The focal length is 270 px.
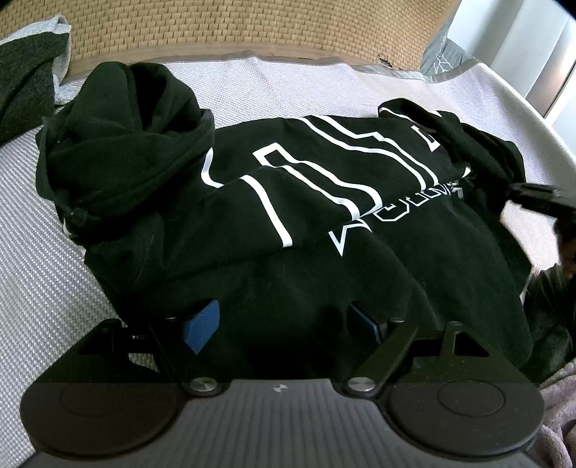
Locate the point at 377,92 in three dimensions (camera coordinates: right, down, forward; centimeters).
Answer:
(14.1, -26.2, 39.4)

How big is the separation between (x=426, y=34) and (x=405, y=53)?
0.09 m

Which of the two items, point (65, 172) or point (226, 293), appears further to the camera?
point (226, 293)

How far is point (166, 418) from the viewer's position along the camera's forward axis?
0.05 meters

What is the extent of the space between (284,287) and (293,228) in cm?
3.2

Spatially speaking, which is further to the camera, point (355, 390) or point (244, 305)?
point (244, 305)

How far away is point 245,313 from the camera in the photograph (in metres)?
0.14

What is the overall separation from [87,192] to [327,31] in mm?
497

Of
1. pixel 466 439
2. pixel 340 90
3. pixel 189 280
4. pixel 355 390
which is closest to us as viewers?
pixel 466 439

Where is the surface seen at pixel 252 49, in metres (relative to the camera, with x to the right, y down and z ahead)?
(-0.066, -0.327, 0.363)

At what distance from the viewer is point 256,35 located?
35.5 cm

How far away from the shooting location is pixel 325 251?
0.16 metres

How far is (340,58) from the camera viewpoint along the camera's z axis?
1.411 feet

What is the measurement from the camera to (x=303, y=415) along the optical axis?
5.2 centimetres

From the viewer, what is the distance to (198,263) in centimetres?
12.7

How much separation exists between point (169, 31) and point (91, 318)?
1.342 ft

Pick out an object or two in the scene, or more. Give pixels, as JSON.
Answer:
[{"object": "pale woven bed cover", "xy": [43, 288]}]

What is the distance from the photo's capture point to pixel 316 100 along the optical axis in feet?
1.06
